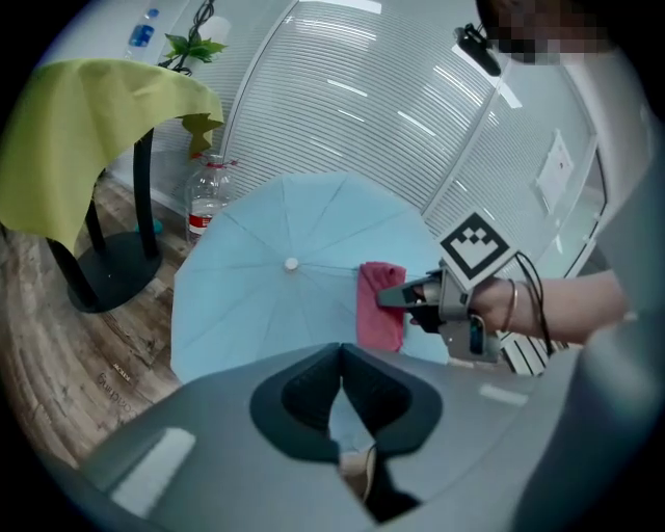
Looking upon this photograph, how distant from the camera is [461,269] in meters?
0.133

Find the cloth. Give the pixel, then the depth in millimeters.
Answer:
(379,312), 246 millimeters

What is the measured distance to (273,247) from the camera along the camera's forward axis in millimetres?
289

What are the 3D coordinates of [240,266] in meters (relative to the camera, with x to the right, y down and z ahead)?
(-0.191, 0.004, 0.286)

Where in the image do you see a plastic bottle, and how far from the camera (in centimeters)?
(207, 192), 59.1 centimeters

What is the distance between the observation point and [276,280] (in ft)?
0.853

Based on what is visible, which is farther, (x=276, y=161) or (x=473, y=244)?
(x=276, y=161)

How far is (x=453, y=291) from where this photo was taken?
0.143 metres

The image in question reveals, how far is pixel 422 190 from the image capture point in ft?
2.327

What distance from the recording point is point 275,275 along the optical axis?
263 millimetres

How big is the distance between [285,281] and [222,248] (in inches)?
8.02

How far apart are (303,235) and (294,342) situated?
0.639 feet

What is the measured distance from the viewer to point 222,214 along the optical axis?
39.8 centimetres

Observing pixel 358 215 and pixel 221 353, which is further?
pixel 358 215

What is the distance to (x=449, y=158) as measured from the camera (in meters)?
0.599

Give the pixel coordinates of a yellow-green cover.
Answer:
(95, 126)

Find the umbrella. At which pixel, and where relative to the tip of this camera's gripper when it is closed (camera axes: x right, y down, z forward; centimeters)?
(280, 290), offset (-10.2, -1.0, 14.4)

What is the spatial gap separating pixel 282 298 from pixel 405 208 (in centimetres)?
41.0

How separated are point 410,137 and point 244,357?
987 mm

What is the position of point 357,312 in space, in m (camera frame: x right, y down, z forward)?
(0.036, 0.078, 0.248)

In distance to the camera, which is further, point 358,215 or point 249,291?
point 358,215
